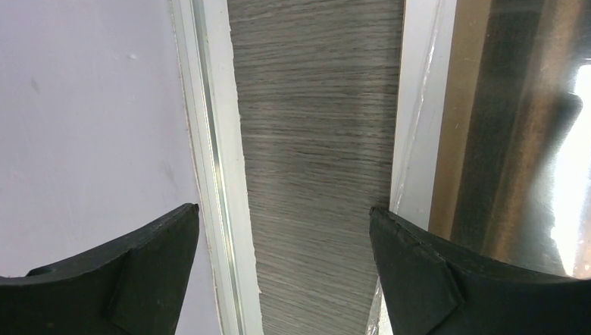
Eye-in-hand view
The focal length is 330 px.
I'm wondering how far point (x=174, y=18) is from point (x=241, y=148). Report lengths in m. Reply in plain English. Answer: Roughly 0.081 metres in a straight line.
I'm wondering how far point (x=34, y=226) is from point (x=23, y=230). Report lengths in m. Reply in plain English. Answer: Roughly 0.005 metres in a straight line.
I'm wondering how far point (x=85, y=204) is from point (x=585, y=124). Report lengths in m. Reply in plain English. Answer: Roughly 0.243 metres in a straight line.
